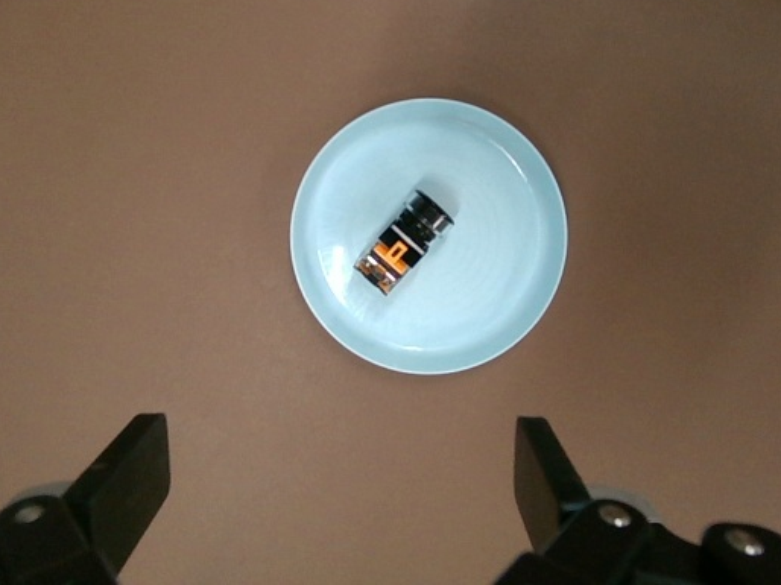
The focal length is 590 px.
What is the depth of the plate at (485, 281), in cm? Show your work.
Actual size ~ 18.4 cm
Edge pixels: (290, 236), (565, 236)
Size in pixels = 565 - 290 = 275 px
Distance from the camera = focal length * actual size / size in pixels = 590 * 18.4 / 275 = 39.5 cm
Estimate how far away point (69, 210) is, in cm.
41.3
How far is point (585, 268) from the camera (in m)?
0.408
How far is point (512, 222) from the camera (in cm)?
40.0
